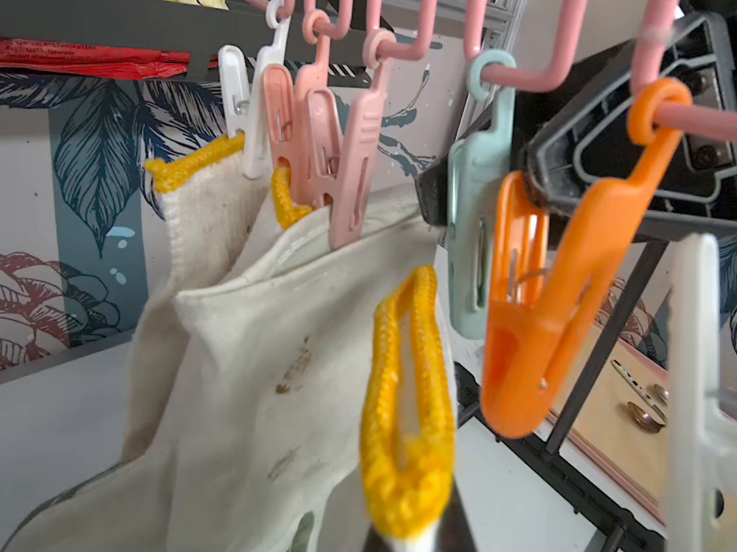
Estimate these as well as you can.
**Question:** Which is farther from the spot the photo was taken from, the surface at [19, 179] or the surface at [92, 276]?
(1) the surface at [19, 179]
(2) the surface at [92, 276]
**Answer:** (2) the surface at [92, 276]

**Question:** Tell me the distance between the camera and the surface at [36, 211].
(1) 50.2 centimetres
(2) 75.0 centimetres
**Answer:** (1) 50.2 centimetres

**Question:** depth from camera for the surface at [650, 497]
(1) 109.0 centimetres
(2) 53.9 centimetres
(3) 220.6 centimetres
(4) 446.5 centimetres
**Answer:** (2) 53.9 centimetres

